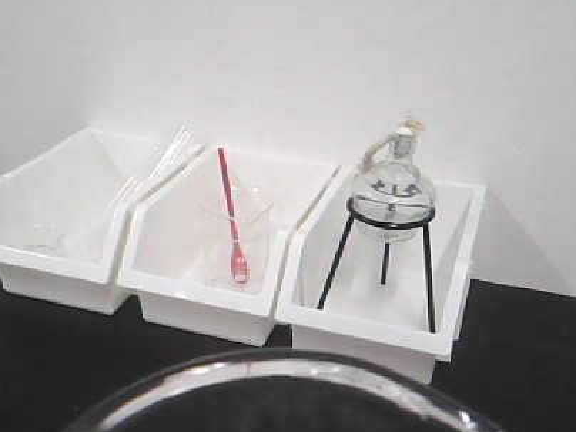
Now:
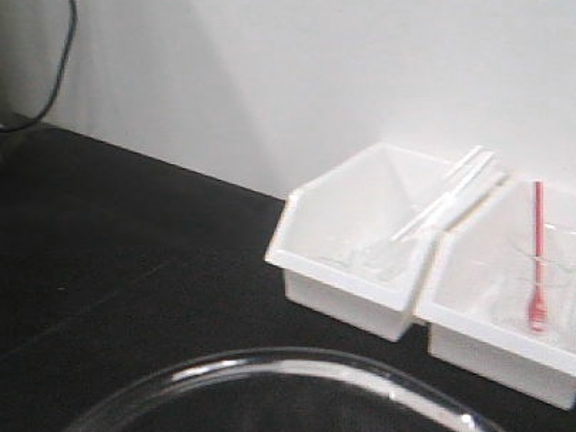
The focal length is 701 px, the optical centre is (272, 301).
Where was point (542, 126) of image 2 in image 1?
[221, 97]
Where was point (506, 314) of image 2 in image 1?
[216, 273]
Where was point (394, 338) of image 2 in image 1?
[110, 311]
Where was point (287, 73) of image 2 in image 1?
out of view
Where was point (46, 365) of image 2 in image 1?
out of view
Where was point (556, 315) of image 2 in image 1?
[256, 266]
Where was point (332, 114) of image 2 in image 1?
[34, 104]
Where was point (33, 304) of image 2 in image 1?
out of view
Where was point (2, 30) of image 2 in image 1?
out of view
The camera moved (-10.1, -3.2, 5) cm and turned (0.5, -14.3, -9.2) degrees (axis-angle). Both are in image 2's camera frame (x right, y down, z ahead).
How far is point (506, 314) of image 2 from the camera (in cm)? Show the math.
Match in image 1: (216, 273)
Lens distortion: small
With the camera's turn undone = (216, 273) rotated by (-0.5, 14.3, 9.2) degrees = (396, 284)
Shift in x = 396 - 506 = -110 px
Pixels from centre = 396 - 272 = 124 px
Depth = (focal length * move right - pixels from centre * move ahead) / shift = (701 * (-10.1) - 124 * 5) / (-110) = (-7080.1 - 620) / (-110) = -7700.1 / (-110) = 70.0 cm
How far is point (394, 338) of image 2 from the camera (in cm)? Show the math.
Match in image 1: (110, 311)
Lens distortion: small
With the camera's turn undone = (110, 311) rotated by (-0.5, 14.3, 9.2) degrees = (287, 305)
Shift in x = 287 - 394 = -107 px
Pixels from centre = 287 - 272 = 15 px
Depth = (focal length * move right - pixels from centre * move ahead) / shift = (701 * (-10.1) - 15 * 5) / (-107) = (-7080.1 - 75) / (-107) = -7155.1 / (-107) = 66.9 cm
